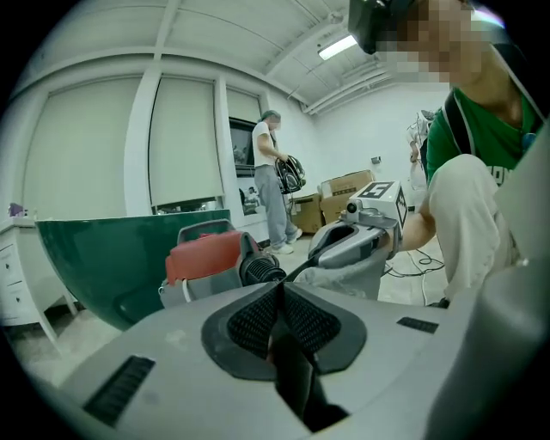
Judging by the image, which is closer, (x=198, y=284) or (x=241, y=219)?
(x=198, y=284)

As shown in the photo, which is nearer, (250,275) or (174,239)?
(250,275)

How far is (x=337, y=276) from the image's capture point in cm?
13.1

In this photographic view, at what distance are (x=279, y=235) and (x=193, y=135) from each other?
1.545 metres

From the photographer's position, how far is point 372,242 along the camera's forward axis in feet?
0.507

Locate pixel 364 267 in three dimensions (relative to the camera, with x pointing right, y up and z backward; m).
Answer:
(0.110, -0.061, -0.141)

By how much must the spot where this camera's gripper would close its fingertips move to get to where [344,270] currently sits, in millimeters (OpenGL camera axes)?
(70, -6, -27)

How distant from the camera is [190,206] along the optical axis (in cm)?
128.0

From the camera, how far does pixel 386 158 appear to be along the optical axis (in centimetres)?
190.3

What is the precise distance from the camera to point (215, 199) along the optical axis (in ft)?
4.812

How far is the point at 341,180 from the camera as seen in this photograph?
1230mm

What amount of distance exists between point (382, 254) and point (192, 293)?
1.056 feet

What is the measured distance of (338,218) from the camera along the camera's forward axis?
132.6 centimetres

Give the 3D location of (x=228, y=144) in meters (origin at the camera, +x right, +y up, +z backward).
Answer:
(-0.575, 0.875, -1.336)

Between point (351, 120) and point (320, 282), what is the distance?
130.03 inches

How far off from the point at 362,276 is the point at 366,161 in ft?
9.511

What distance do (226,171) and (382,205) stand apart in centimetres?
151.3

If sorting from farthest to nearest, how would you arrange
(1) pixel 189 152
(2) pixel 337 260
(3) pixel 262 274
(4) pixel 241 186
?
(4) pixel 241 186 > (1) pixel 189 152 > (3) pixel 262 274 > (2) pixel 337 260

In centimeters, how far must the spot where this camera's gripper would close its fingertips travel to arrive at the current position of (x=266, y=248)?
146.5

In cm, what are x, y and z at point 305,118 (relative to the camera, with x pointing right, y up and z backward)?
(62.2, 227.9, -243.9)

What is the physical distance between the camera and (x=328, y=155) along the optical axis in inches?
105.24

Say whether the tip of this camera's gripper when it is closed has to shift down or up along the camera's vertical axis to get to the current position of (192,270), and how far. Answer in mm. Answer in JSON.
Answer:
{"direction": "down", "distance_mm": 37}

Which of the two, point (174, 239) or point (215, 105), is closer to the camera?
point (174, 239)

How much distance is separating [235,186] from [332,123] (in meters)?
2.685

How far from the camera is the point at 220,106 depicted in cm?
126.2

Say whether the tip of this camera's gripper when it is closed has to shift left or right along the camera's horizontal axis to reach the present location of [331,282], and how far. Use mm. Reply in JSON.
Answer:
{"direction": "right", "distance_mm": 51}

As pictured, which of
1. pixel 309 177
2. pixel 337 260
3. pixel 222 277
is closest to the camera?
pixel 337 260
